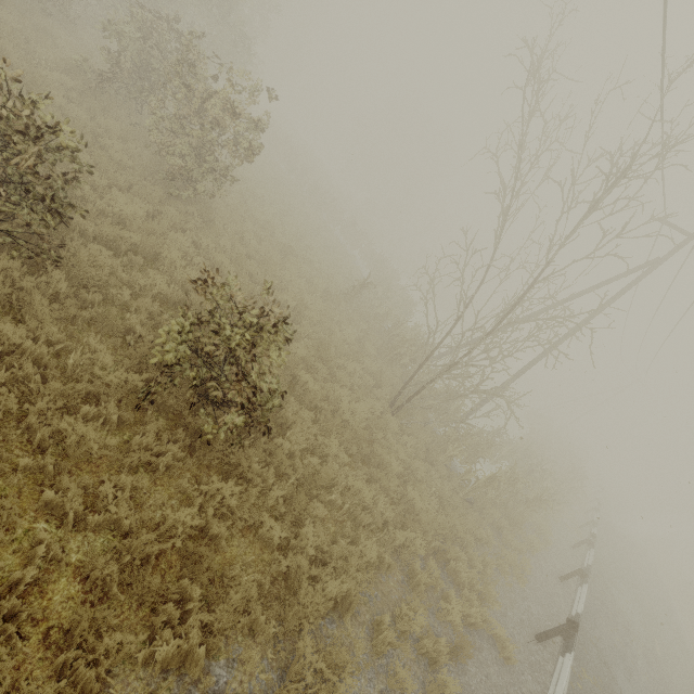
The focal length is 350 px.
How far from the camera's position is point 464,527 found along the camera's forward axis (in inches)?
358

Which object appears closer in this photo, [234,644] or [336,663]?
[234,644]

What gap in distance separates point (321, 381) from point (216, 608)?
6200 millimetres

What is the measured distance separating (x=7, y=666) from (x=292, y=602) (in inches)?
113

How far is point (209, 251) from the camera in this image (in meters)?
10.1

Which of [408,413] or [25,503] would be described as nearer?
[25,503]

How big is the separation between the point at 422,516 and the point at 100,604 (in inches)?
258

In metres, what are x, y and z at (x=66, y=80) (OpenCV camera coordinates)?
(-8.32, -7.90, 10.30)

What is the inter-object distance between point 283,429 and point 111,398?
3.39 meters

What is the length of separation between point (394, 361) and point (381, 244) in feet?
111

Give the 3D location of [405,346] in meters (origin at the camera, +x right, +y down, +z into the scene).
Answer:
(2.40, -0.02, 14.38)

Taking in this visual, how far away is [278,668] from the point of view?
14.1ft

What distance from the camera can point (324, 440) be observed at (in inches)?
300

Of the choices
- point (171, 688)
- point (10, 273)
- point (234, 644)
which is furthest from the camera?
point (10, 273)

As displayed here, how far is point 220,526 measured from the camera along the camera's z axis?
4895 mm

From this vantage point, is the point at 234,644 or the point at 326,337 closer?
the point at 234,644

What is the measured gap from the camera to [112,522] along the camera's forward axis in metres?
4.11

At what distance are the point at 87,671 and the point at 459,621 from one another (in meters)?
5.99

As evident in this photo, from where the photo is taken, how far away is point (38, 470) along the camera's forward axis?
13.1 feet

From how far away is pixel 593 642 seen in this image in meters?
10.9

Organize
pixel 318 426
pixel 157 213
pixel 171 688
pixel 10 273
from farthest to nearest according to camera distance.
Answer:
pixel 157 213
pixel 318 426
pixel 10 273
pixel 171 688

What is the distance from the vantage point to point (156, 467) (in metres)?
4.99
